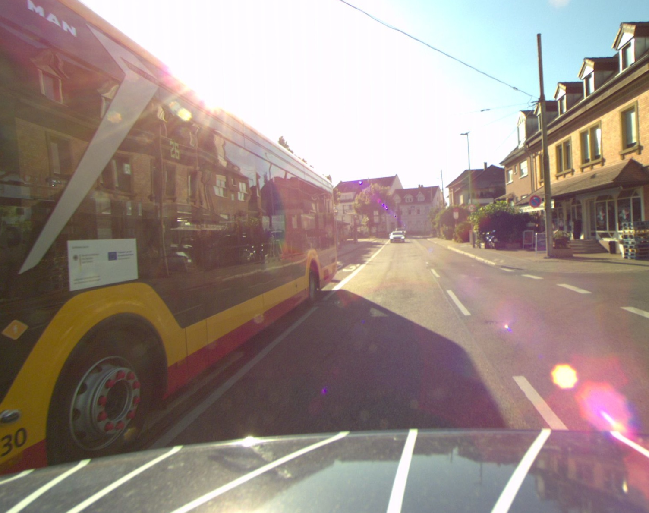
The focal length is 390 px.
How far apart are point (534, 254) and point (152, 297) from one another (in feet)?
65.5

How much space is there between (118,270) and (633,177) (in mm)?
17178

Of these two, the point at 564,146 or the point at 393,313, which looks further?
the point at 564,146

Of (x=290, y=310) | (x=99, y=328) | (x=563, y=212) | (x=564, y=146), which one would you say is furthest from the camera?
(x=563, y=212)

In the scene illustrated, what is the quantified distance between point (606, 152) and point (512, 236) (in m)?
8.46

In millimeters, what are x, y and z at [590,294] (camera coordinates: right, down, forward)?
(6091, 913, 7923)

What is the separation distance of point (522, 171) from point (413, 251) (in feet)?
38.2

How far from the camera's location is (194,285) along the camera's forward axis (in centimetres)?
426

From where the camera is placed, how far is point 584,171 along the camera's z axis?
18325 mm

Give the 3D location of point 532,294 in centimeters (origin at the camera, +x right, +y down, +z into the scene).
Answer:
(499, 93, 857)

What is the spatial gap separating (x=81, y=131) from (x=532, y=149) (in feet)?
95.9

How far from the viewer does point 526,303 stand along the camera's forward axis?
7.69 metres

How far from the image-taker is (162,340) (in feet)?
12.2

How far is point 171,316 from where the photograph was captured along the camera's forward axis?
3.85 meters

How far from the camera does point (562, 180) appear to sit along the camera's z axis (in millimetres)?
21117

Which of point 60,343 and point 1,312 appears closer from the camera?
point 1,312

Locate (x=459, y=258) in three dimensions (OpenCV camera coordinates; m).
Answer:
(7.87, 0.16, 21.39)

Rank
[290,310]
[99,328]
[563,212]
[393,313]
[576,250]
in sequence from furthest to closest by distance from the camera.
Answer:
1. [563,212]
2. [576,250]
3. [393,313]
4. [290,310]
5. [99,328]

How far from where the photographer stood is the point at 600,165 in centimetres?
1666

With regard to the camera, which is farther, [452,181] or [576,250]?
[452,181]

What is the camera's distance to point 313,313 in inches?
342

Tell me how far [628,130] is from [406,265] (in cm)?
1178

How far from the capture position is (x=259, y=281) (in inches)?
230
